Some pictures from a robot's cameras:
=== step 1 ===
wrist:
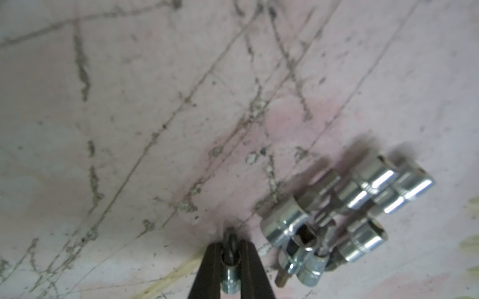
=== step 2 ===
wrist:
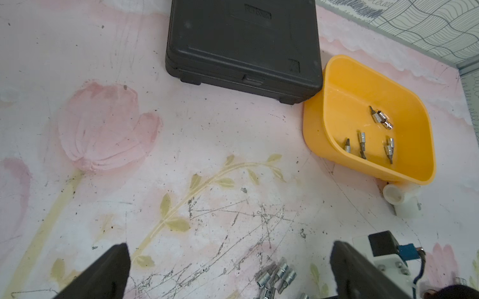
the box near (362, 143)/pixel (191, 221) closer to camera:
pixel (191, 221)
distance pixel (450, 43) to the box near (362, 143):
19.1in
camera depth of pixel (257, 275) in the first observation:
3.0in
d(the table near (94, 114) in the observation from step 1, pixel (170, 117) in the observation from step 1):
0.8in
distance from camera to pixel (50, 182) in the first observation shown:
2.7in
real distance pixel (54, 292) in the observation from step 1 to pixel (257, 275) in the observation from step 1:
4.0in
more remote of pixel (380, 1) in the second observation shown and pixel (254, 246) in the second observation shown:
pixel (380, 1) in the second observation shown
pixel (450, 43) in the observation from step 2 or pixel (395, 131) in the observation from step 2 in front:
pixel (395, 131) in the observation from step 2
